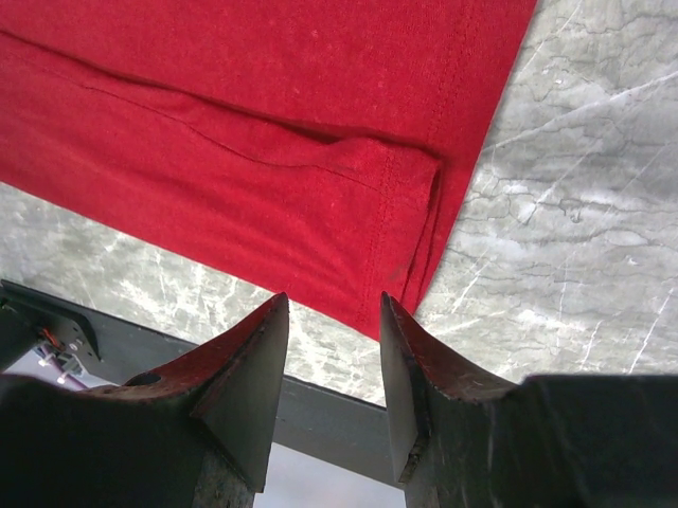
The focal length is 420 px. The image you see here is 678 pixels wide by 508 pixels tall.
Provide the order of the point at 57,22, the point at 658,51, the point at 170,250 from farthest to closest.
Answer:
the point at 170,250 > the point at 57,22 > the point at 658,51

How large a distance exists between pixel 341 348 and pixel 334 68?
7.59 inches

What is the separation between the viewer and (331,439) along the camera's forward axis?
38.5 centimetres

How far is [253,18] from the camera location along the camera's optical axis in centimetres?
18.4

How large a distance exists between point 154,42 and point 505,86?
0.17 meters

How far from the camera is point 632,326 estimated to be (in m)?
0.21

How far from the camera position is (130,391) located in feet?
0.21

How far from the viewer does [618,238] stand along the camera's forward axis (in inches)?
7.24

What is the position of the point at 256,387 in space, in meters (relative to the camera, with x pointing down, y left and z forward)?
(0.033, 0.022, 0.101)

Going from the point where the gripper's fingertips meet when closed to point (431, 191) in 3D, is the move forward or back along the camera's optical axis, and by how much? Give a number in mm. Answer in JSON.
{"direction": "forward", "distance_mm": 48}

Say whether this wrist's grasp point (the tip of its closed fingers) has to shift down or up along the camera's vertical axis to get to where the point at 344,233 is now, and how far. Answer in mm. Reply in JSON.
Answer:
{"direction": "up", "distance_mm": 29}

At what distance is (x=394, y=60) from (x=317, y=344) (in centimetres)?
20.7

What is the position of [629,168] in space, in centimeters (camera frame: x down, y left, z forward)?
(-3.4, -11.3, 16.6)

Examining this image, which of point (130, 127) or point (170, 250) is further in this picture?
point (170, 250)

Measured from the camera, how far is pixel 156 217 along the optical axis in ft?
0.94

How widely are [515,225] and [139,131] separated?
0.714 feet

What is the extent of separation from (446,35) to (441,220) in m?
0.08

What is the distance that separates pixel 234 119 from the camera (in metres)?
0.21

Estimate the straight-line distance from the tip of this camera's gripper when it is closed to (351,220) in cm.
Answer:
8.5

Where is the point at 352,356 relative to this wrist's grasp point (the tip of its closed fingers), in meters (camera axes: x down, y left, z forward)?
(0.057, -0.009, 0.154)

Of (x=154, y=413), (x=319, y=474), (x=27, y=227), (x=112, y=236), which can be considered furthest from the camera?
(x=319, y=474)

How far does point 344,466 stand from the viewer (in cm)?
40.5

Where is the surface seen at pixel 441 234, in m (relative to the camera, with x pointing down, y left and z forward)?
(-0.009, -0.048, 0.212)

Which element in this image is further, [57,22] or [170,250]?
[170,250]

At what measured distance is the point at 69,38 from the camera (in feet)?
0.74

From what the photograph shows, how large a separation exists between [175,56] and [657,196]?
0.756ft

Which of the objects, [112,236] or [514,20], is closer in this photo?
[514,20]
